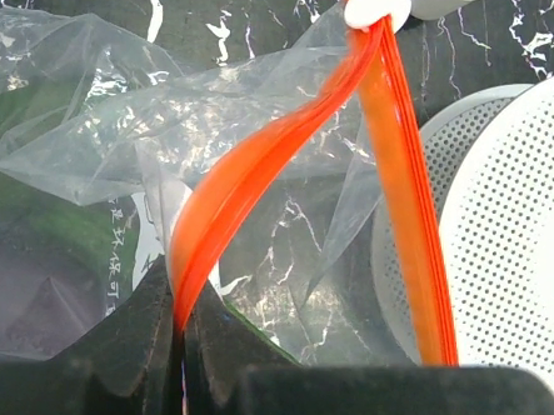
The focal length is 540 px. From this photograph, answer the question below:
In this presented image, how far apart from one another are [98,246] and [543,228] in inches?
8.86

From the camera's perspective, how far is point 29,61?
268 mm

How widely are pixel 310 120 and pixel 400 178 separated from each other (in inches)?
1.73

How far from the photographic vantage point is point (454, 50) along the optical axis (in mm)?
346

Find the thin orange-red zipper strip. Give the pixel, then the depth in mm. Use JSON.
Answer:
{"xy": [254, 169], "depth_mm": 118}

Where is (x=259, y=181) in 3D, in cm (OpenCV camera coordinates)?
(-0.4, -0.6, 11.8)

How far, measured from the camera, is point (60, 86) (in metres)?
0.270

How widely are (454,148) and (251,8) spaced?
0.437 ft

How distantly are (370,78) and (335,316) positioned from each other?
208 millimetres

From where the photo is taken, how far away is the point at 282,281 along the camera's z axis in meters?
0.321

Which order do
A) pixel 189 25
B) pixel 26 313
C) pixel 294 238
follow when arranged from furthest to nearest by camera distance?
pixel 294 238 > pixel 189 25 > pixel 26 313

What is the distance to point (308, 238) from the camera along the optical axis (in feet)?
1.066

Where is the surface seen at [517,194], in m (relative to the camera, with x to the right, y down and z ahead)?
(0.115, -0.006, 0.284)

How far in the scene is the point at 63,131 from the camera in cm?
26.1

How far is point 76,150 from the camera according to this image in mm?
261

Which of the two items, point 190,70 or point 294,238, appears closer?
point 190,70

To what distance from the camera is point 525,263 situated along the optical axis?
0.288m

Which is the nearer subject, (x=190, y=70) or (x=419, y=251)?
(x=419, y=251)
